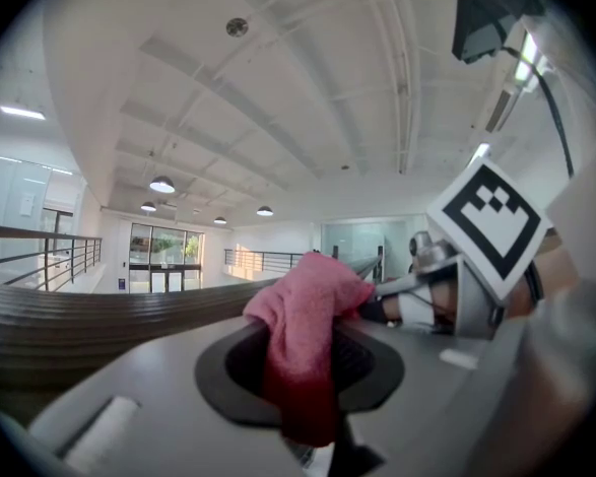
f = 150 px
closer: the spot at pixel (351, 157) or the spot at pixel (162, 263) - The spot at pixel (351, 157)
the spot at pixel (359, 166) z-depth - 398cm
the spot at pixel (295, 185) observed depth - 560cm
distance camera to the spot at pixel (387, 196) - 407cm
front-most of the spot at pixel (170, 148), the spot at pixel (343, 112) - The spot at pixel (343, 112)
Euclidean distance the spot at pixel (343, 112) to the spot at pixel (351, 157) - 131cm
